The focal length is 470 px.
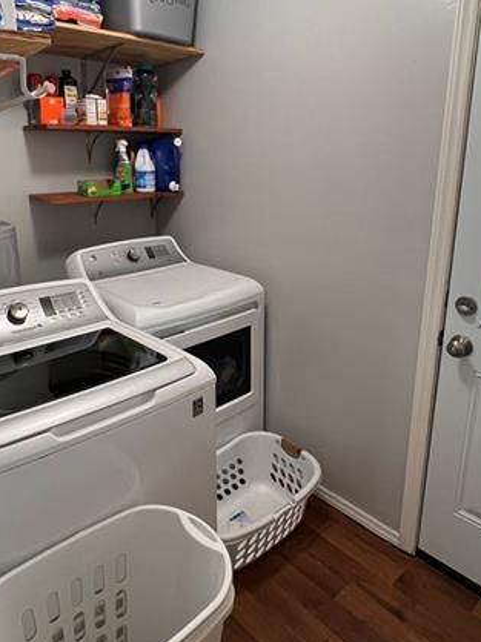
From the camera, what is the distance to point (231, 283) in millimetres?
1965

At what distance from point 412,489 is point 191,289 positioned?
1105mm

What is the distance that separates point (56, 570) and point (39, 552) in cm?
6

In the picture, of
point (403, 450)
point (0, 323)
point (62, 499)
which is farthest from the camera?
point (403, 450)

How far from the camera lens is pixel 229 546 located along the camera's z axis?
1.62 metres

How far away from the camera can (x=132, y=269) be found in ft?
6.82

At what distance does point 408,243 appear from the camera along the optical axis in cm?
162

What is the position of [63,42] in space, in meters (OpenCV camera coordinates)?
(-0.72, -1.13, 1.75)

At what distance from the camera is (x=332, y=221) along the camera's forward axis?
1.79m

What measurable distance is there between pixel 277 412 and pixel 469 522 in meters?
0.84

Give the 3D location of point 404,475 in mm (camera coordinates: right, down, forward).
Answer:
(595, 554, 1834)

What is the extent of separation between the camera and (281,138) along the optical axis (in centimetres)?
185

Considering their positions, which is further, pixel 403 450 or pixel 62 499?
pixel 403 450

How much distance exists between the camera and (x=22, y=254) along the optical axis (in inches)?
82.4

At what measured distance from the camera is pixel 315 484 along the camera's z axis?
1.83 meters

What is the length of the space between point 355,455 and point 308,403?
0.27 metres

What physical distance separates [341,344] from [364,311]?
0.18 meters

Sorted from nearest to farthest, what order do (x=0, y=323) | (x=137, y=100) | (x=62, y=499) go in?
1. (x=62, y=499)
2. (x=0, y=323)
3. (x=137, y=100)

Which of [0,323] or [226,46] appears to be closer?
[0,323]

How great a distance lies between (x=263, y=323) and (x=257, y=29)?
121 centimetres

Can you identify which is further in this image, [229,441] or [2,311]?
[229,441]

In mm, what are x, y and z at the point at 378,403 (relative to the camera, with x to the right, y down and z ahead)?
(511, 296, 1845)

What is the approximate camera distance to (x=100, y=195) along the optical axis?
2031mm
